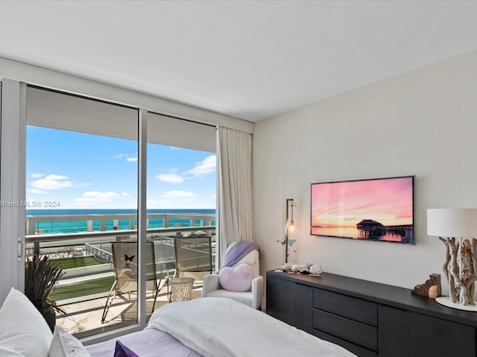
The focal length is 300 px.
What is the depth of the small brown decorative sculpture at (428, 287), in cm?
239.8
